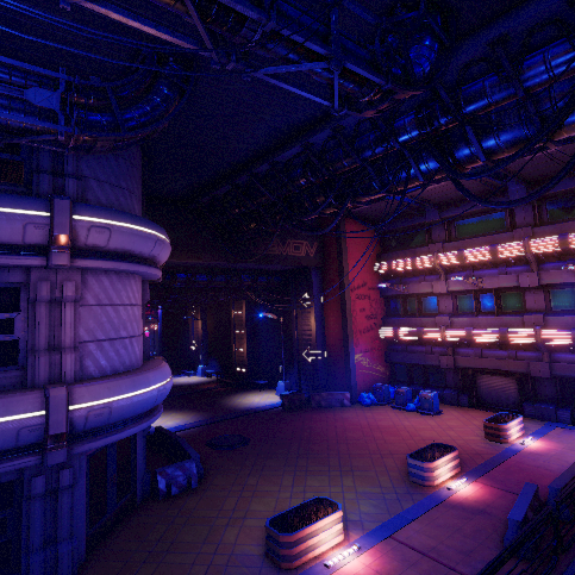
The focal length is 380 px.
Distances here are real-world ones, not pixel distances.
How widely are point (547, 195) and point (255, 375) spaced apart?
81.0ft

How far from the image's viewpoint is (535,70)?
9014mm

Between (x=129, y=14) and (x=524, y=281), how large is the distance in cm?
2252

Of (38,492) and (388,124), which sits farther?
(388,124)

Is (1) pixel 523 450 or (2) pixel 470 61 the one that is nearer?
(2) pixel 470 61

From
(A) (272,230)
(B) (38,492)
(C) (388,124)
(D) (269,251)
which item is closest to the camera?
(B) (38,492)

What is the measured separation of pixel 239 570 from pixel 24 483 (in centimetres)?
561

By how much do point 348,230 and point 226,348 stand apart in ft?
58.8

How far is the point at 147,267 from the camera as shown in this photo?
38.6 ft

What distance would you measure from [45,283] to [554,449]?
65.9ft

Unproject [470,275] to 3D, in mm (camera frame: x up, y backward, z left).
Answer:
(812, -23748, -11063)

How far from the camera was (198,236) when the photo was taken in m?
21.3

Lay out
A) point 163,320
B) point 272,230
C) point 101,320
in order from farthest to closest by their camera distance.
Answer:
point 163,320 > point 272,230 > point 101,320

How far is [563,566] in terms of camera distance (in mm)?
9793

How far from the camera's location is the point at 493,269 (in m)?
22.9

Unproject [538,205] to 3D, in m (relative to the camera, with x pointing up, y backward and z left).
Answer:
(4.54, -21.17, -13.57)

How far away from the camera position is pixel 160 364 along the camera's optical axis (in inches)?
499

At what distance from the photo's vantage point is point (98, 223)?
9785 mm

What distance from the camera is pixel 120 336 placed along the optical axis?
11334 mm

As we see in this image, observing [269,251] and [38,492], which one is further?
[269,251]

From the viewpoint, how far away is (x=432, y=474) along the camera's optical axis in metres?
13.8

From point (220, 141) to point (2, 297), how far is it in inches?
341

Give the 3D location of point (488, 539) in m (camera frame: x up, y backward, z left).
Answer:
(-6.67, -10.86, -5.31)
